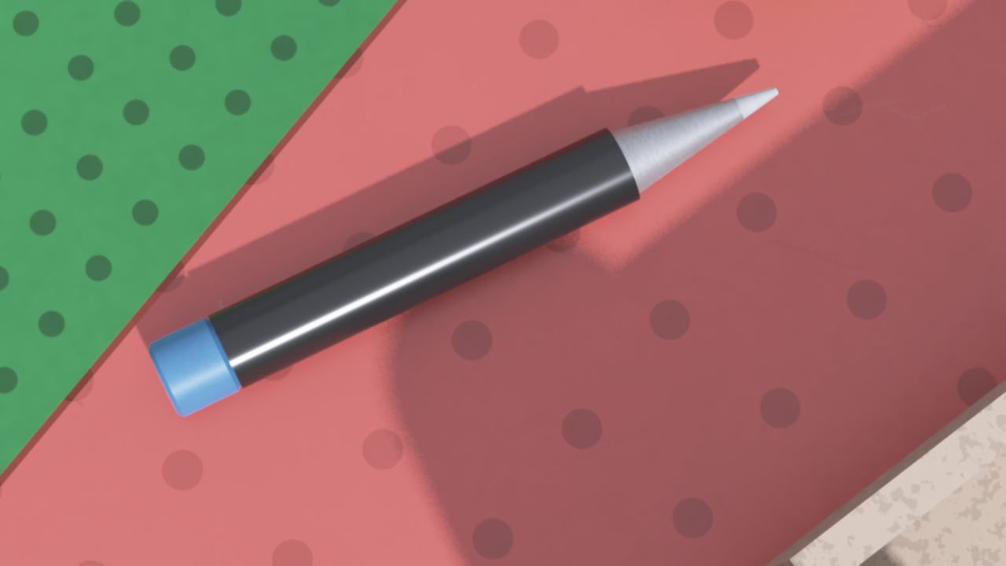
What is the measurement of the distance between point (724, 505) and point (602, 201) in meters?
0.069

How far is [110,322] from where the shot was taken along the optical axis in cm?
133.8

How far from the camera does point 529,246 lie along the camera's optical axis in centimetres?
63.3

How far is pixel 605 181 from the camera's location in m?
0.631

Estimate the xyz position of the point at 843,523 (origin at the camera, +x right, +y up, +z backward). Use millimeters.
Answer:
(63, -45, -563)

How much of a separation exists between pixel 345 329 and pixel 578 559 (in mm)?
69

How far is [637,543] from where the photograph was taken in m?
0.636

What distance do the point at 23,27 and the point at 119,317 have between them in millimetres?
139

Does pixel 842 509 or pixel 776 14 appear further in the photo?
pixel 776 14

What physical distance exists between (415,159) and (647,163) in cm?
5.1

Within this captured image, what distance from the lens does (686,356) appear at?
0.642 m

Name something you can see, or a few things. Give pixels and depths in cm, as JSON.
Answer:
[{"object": "marker", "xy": [431, 254], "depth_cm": 62.7}]

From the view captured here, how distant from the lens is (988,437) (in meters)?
0.566

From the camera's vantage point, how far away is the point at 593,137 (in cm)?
63.5

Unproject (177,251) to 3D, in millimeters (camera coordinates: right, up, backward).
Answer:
(-145, 14, -1344)

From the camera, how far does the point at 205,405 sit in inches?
24.75
